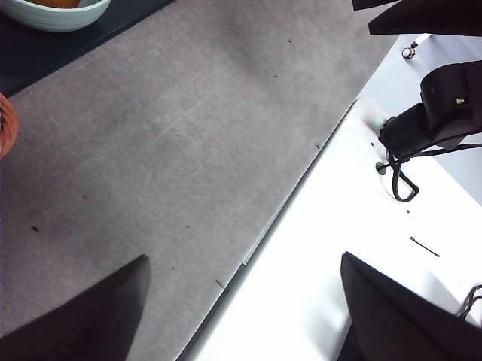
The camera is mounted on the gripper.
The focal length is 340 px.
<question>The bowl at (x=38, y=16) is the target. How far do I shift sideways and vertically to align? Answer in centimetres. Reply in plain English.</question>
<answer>16.8 cm to the left and 9.8 cm up, then it's aligned.</answer>
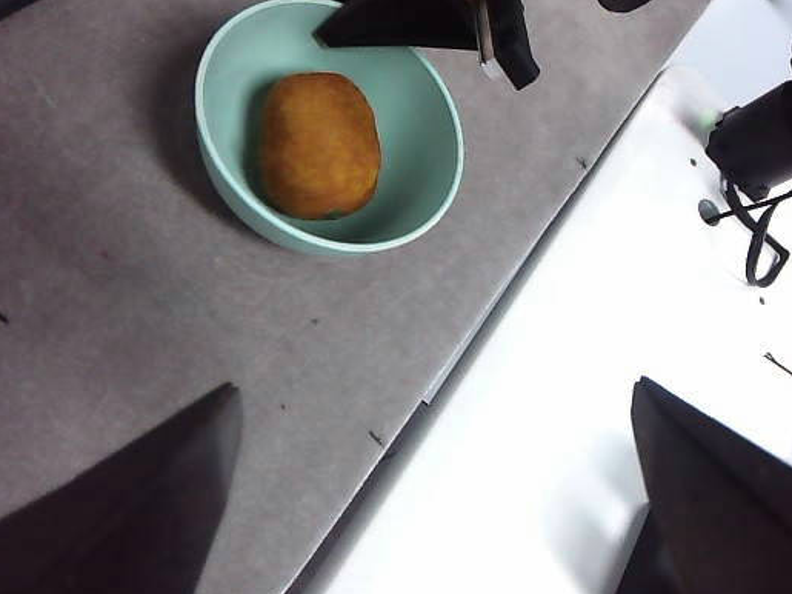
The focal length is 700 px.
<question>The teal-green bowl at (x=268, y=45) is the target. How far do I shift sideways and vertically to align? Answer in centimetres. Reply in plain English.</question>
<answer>7.8 cm to the left and 3.9 cm up, then it's aligned.</answer>
